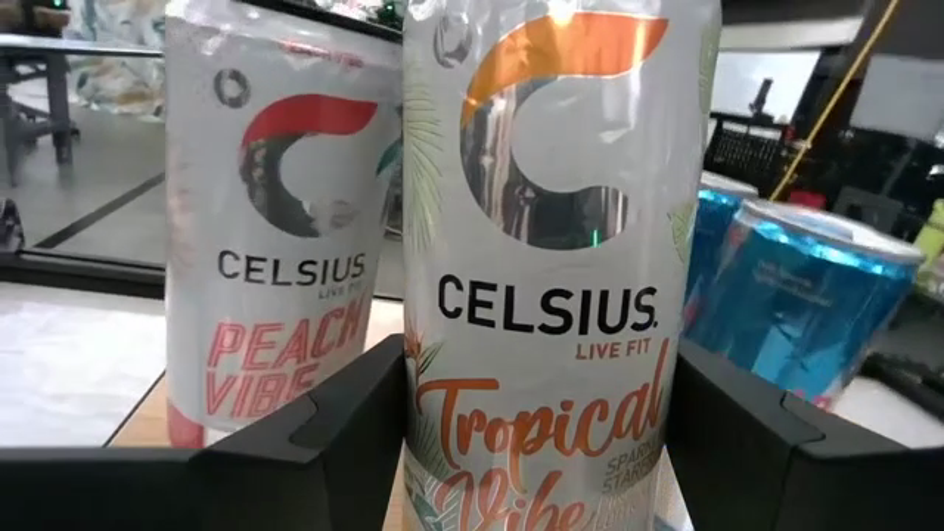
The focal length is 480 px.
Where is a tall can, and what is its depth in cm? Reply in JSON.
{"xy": [558, 87], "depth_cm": 6.1}
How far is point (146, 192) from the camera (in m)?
2.595
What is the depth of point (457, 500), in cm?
7.7
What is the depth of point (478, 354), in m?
0.071
